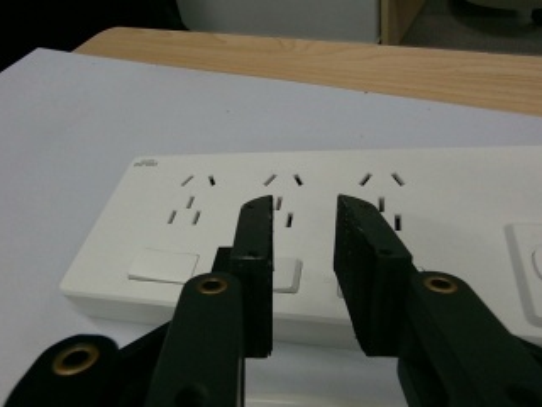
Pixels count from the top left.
How far does the camera sit from the strip at column 441, row 195?
~14.8 centimeters

Straight-line distance, the point at column 337, row 53 to the point at column 2, row 139?
~29.7 centimeters

distance from camera to the point at column 317, row 167?
~17.3 centimeters

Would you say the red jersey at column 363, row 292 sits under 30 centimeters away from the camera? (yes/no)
This image doesn't seem to have a red jersey in it.

